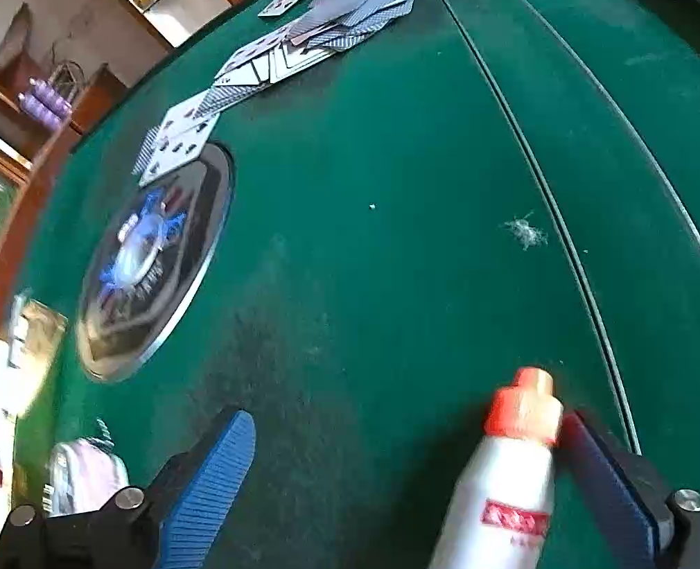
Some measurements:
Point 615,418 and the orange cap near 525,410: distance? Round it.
0.03 m
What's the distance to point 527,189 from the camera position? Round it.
0.15 m
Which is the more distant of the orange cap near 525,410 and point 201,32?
Point 201,32
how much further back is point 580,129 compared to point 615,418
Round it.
0.05 m
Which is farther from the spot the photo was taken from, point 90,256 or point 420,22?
Point 90,256
